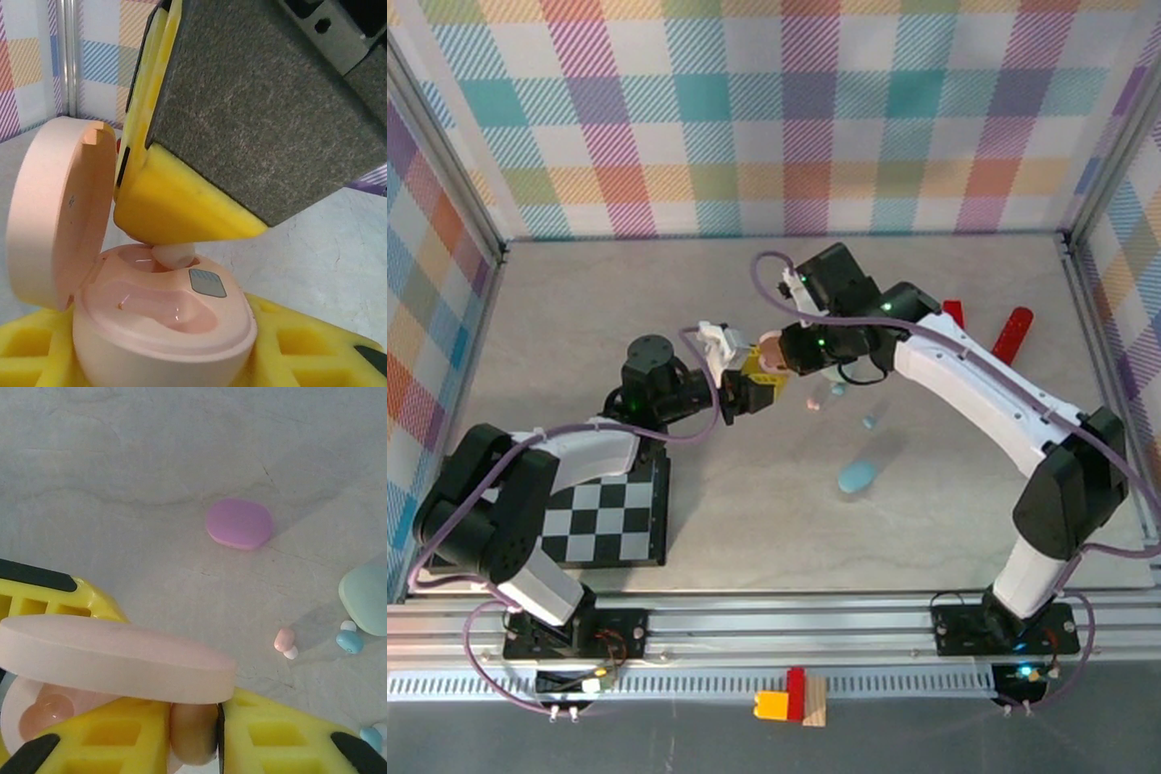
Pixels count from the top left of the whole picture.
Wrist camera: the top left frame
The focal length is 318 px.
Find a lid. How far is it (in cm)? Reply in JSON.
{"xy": [57, 217], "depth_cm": 4.9}
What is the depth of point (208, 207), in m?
0.068
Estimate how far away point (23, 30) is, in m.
0.611
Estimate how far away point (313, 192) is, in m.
0.069
